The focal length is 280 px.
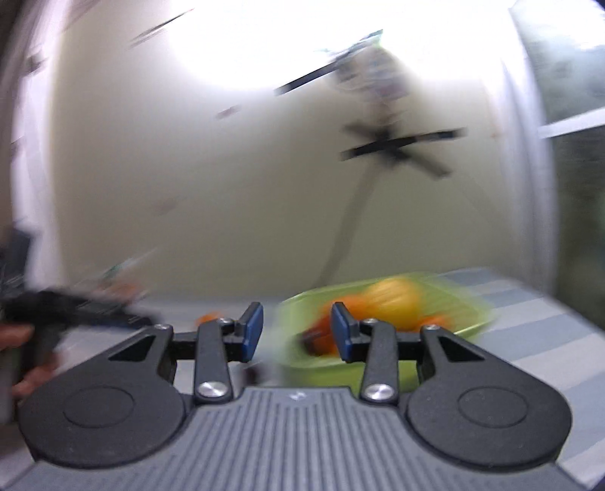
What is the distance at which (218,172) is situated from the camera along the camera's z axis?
56.1 cm

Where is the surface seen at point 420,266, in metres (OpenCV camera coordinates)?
(0.242, 0.047, 0.505)

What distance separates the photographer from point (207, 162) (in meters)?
0.564

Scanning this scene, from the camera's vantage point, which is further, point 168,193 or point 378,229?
point 168,193

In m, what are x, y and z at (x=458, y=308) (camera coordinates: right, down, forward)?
(0.154, 0.062, 0.229)

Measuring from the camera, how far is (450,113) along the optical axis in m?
0.447

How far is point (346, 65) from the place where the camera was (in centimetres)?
47.3

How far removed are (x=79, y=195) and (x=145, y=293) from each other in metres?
0.388

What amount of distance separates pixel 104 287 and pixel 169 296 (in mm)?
181

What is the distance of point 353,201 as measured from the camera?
1.691 feet

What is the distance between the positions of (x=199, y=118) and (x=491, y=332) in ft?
2.102

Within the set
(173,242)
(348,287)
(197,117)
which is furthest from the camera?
(173,242)

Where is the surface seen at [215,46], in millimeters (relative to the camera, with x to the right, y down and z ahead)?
(-184, -455, 520)

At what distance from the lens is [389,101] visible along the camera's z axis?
0.433 meters

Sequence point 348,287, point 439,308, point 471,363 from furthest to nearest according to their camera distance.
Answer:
1. point 348,287
2. point 439,308
3. point 471,363

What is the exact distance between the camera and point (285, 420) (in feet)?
0.158

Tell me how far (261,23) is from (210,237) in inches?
19.79

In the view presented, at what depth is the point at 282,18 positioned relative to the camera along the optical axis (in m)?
0.479

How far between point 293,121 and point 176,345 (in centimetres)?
50.9

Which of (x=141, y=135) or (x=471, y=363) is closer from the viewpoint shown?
(x=471, y=363)

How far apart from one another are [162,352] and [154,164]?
0.638m

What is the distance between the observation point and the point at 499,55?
0.357 m

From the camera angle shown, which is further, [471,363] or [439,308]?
[439,308]
